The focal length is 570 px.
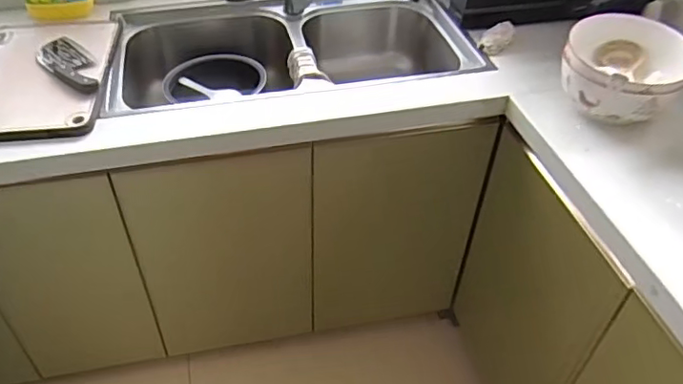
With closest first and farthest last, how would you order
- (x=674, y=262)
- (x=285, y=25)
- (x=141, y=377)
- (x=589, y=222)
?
(x=674, y=262) → (x=589, y=222) → (x=285, y=25) → (x=141, y=377)

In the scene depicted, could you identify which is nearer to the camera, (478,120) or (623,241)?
(623,241)

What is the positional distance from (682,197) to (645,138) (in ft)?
0.450

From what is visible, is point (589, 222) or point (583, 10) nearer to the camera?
point (589, 222)

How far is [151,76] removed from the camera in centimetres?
131.7

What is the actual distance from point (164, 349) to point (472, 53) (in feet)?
3.502

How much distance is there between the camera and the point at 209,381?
1.536 metres

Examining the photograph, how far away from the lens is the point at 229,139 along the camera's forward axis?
1.268 meters

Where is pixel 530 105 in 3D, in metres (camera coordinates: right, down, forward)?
(0.345, -0.159, 1.070)

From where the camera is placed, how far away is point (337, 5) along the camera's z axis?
140.4cm

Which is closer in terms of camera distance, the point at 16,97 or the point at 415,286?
the point at 16,97

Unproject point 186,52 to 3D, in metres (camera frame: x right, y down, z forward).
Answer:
(-0.405, -0.365, 1.449)

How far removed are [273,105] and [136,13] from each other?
0.458m

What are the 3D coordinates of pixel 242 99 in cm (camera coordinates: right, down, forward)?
(-21.7, -20.2, 122.9)

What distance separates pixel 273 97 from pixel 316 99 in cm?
9.3

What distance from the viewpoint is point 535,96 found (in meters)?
1.086

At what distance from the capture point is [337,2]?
4.590 feet

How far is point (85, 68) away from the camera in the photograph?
1078 mm

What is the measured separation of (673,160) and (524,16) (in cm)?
43.0

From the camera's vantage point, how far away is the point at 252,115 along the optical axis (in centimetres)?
122.6

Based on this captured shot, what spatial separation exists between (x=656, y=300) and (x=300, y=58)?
2.634 feet

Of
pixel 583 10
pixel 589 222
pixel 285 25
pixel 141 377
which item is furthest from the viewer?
pixel 141 377

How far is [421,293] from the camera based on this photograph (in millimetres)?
1702
